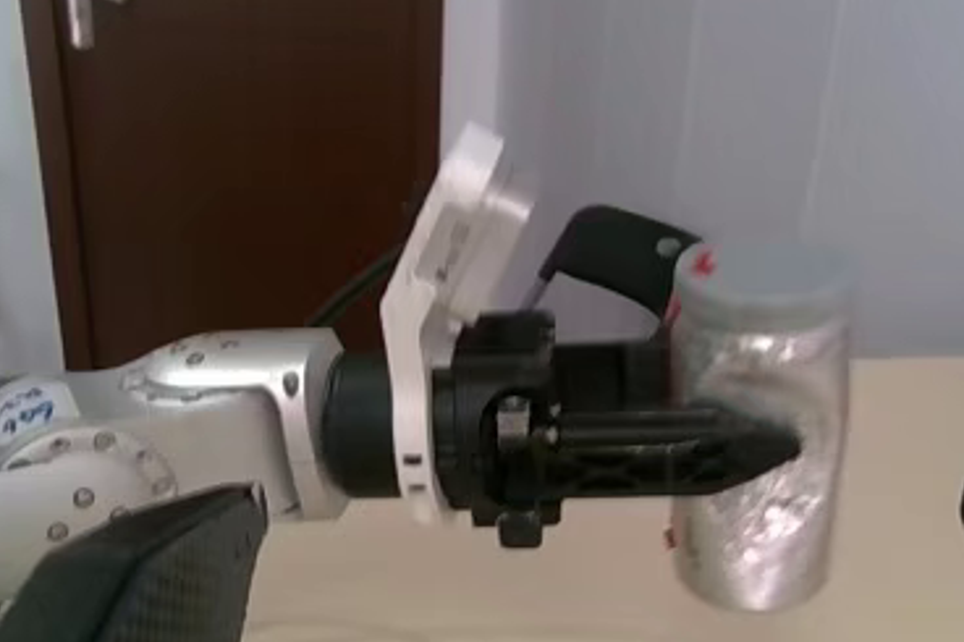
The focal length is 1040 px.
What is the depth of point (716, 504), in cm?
30.7
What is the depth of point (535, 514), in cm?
30.6
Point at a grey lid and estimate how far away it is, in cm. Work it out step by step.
Pixel: (760, 284)
Edges: (677, 284), (850, 284)
Size in pixels = 850 - 677 = 173 px
Real size ≈ 4.7 cm
Distance = focal length × real size / size in pixels = 1040 × 4.7 / 173 = 28.3 cm
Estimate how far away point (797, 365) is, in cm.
28.3
